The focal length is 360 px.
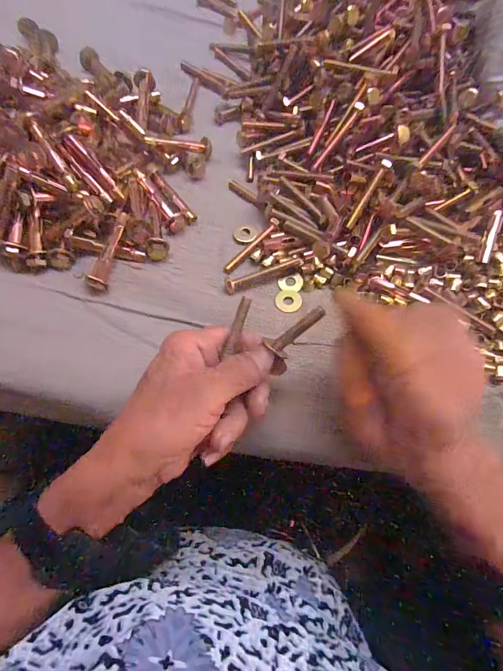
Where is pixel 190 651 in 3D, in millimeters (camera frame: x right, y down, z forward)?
(-33, 172, 194)

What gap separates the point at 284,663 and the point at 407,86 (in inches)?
17.29

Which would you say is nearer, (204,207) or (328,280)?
(328,280)

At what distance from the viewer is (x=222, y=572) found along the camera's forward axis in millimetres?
273

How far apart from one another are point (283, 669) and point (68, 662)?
0.117 m

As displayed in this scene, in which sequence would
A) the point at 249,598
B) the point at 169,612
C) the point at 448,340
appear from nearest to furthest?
the point at 169,612 < the point at 249,598 < the point at 448,340

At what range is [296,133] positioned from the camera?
1.078 ft

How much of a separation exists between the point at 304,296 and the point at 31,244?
219mm

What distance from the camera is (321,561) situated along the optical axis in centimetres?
29.9

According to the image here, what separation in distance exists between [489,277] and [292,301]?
15.5 cm

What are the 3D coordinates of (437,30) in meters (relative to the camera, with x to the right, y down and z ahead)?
(0.157, -0.257, 0.300)

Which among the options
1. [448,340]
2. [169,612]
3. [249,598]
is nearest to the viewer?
[169,612]

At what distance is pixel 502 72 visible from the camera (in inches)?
11.84

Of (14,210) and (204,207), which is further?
(204,207)

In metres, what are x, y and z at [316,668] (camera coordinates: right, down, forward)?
(0.038, 0.197, 0.211)

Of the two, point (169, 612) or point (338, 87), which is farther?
point (338, 87)

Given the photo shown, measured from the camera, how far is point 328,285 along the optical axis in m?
0.292

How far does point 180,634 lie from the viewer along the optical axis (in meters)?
0.200

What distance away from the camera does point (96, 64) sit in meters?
0.367

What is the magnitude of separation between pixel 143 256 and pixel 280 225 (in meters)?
0.118

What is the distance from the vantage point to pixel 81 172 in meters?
0.288

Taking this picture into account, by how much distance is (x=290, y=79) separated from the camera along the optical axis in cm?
32.4

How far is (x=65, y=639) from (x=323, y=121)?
0.418 m
